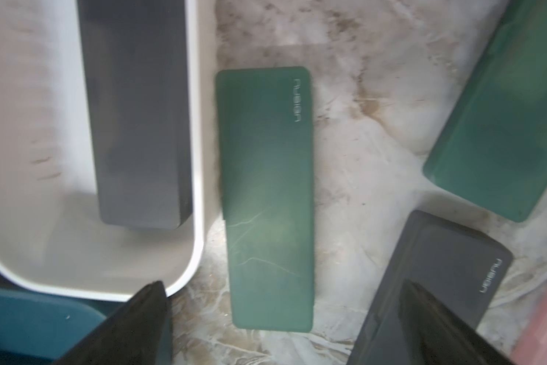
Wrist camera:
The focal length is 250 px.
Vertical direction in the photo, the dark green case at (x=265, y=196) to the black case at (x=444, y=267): down.
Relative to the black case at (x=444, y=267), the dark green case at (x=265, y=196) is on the left in the image.
